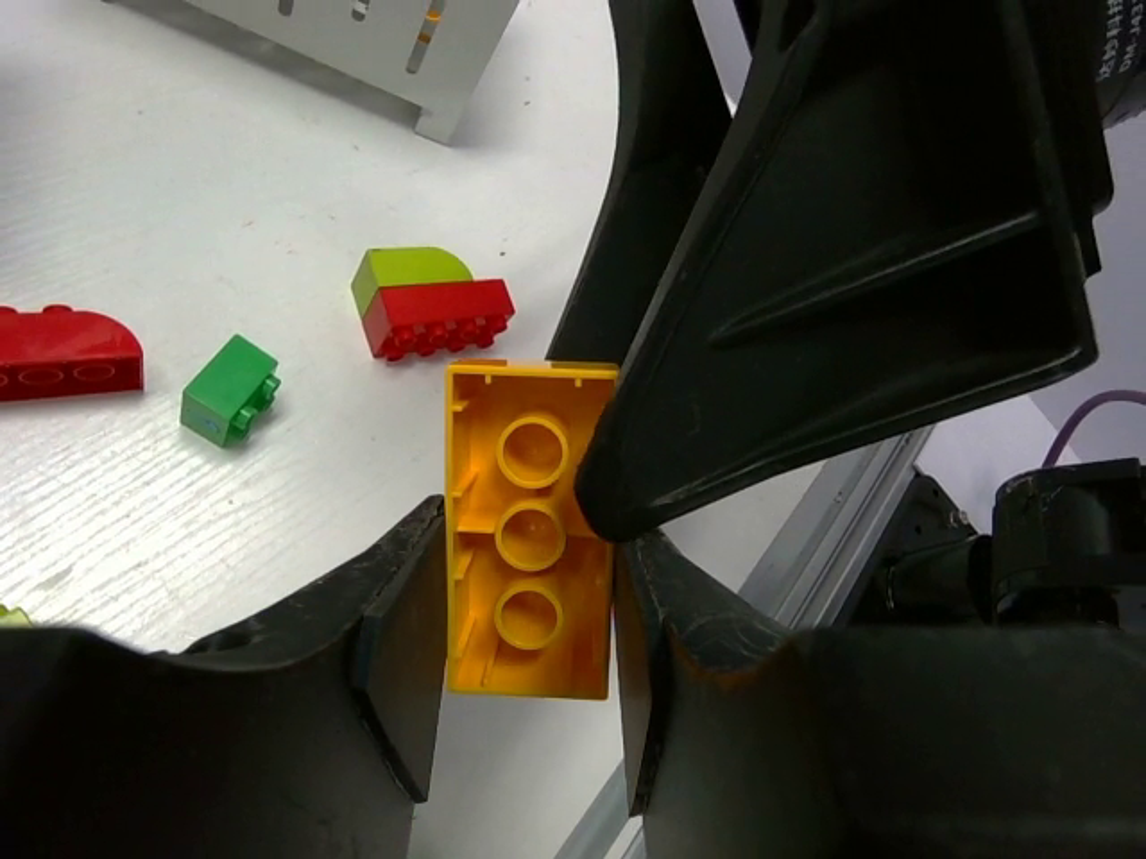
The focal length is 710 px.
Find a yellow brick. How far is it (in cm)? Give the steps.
Location: (529, 573)
Opposite edges: (523, 696), (531, 361)
Size in pixels = √((531 − 523)² + (696 − 361)²) = 335 px
Physical size ≈ 6.3 cm
Depth = focal length × physical size / size in pixels = 710 × 6.3 / 335 = 13.4 cm
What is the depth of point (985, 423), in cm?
56.4
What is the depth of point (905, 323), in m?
0.112
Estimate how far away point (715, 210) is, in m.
0.102
